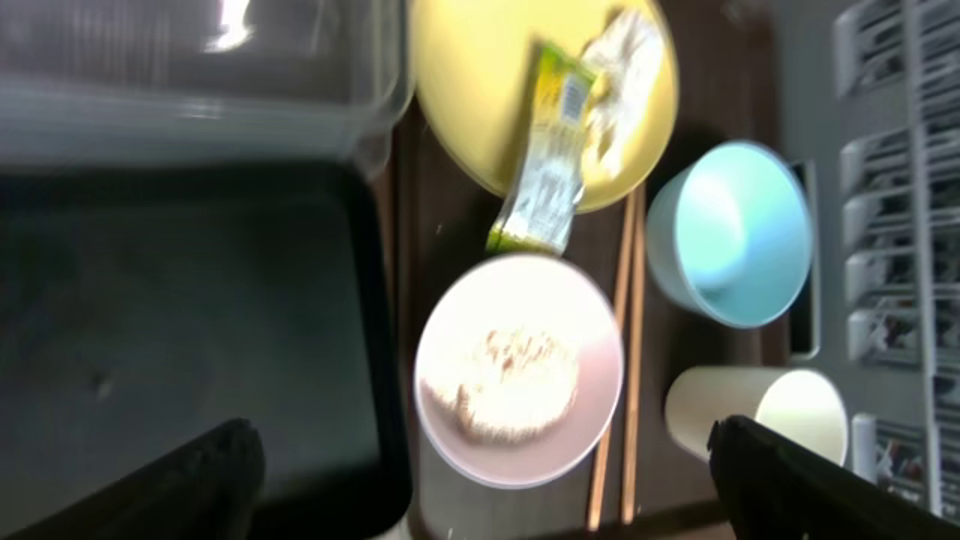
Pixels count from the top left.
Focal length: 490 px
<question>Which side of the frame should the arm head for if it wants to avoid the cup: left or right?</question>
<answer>Left.</answer>
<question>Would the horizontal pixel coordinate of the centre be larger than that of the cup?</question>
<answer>No.</answer>
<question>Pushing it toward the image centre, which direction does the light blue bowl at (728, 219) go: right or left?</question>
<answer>Left.</answer>
